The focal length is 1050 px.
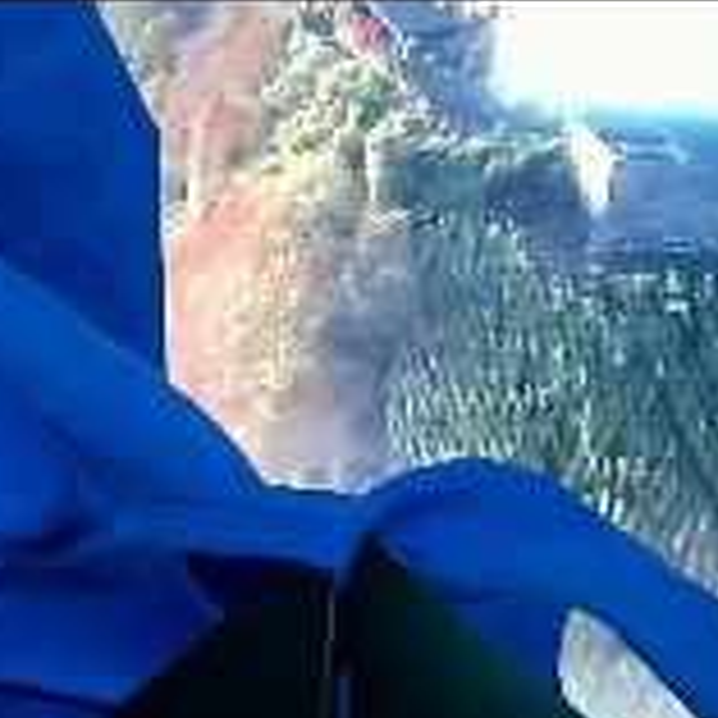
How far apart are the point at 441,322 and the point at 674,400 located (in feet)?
0.302

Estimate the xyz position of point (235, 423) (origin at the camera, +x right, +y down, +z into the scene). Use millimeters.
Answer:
(-50, 26, 419)

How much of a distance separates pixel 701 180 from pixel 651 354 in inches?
2.63

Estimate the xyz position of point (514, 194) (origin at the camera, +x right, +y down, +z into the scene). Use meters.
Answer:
(0.060, -0.063, 0.411)

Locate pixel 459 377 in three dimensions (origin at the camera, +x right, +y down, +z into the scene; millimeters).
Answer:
(39, 7, 407)

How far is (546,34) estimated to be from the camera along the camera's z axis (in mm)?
413

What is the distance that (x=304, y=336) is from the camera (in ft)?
1.380

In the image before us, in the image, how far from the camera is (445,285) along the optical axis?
41.2cm

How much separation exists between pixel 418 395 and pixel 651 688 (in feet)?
0.455

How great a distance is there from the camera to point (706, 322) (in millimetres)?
393

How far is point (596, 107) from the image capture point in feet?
1.338

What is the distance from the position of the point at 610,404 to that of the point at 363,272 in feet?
0.356

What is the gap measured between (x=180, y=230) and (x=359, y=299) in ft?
0.263

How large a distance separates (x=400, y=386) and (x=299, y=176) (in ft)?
0.310

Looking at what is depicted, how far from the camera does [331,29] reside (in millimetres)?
428

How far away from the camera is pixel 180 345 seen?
16.86 inches

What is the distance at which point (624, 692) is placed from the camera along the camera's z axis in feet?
1.245

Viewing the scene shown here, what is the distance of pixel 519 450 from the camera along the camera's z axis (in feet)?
1.311
